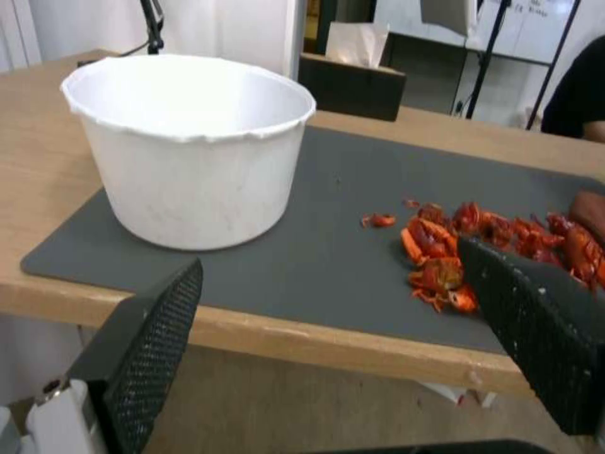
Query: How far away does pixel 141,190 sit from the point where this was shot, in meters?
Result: 0.260
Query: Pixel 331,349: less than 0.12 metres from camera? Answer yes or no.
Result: no
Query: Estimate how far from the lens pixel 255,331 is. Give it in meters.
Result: 0.245
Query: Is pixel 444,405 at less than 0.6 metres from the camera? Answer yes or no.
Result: no
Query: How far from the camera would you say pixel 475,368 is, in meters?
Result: 0.250
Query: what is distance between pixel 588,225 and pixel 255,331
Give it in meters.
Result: 0.430
